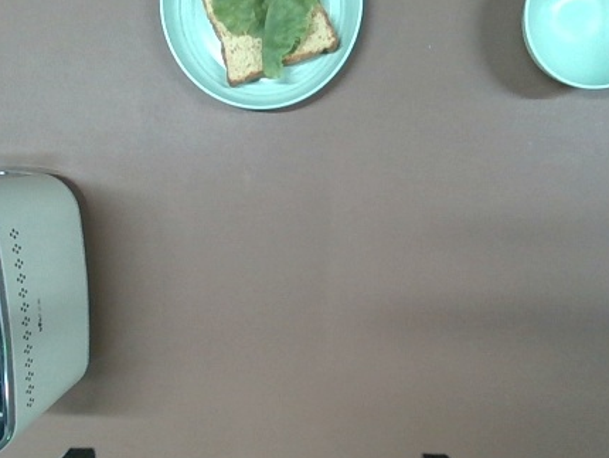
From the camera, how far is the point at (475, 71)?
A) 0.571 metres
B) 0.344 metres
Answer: A) 0.571 metres
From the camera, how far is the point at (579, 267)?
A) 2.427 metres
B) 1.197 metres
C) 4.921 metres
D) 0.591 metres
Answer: D) 0.591 metres
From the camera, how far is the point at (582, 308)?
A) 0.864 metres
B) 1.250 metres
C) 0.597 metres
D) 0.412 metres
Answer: C) 0.597 metres
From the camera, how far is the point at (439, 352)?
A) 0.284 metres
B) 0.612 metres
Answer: B) 0.612 metres
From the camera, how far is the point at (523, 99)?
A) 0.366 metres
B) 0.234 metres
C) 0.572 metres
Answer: C) 0.572 metres
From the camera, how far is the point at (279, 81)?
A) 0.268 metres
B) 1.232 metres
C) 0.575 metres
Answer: C) 0.575 metres
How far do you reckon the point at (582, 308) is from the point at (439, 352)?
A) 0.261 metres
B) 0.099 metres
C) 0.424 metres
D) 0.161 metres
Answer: D) 0.161 metres
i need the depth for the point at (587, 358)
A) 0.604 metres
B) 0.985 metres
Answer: A) 0.604 metres
